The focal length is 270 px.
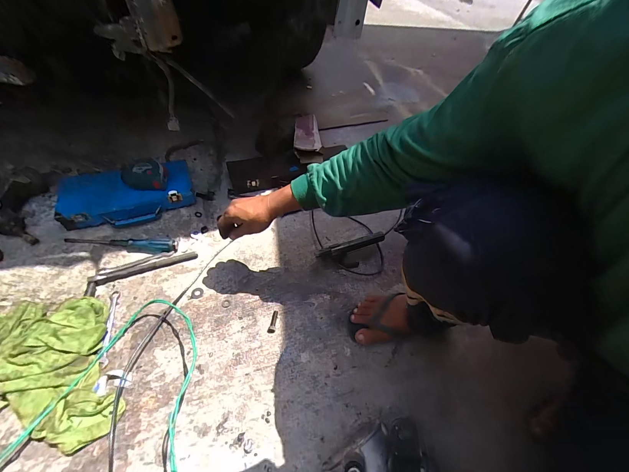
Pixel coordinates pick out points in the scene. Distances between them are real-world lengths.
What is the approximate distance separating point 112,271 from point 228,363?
37.4 centimetres

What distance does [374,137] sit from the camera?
40.9 centimetres

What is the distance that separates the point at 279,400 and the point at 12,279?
650mm

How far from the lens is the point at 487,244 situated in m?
0.244

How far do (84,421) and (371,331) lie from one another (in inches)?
21.36

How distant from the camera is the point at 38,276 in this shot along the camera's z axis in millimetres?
602

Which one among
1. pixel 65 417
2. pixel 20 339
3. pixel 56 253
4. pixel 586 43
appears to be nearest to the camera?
pixel 586 43

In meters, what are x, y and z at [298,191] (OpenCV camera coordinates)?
(-0.028, -0.079, 0.471)

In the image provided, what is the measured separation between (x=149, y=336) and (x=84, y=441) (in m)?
0.179

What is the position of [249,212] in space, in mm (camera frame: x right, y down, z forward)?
(-123, -44, 500)

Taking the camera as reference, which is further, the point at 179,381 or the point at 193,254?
the point at 193,254

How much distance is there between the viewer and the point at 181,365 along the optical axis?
530 millimetres

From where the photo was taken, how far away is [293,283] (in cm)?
66.0

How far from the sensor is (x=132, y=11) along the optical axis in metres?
0.456

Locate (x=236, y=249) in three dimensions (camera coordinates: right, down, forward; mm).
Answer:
(-210, 36, 710)

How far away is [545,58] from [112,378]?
743 mm

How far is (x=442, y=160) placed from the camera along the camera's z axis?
0.302 m

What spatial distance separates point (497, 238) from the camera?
0.786 feet

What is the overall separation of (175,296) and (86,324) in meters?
0.162

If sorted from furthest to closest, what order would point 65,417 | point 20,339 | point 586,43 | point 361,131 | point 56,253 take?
point 361,131 → point 56,253 → point 20,339 → point 65,417 → point 586,43

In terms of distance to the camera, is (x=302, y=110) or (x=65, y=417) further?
(x=302, y=110)

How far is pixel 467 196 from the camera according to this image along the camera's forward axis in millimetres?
240

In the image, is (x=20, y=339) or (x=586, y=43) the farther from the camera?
(x=20, y=339)
